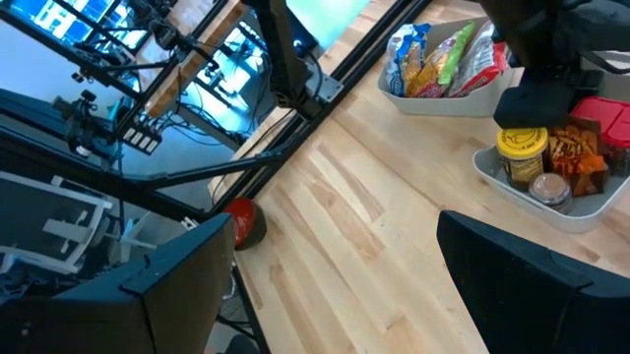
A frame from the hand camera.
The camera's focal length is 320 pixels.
forward distance from fingertips along the approach axis to the jar at (520, 147):
24 centimetres
lateral correction for the jar at (520, 147):
right
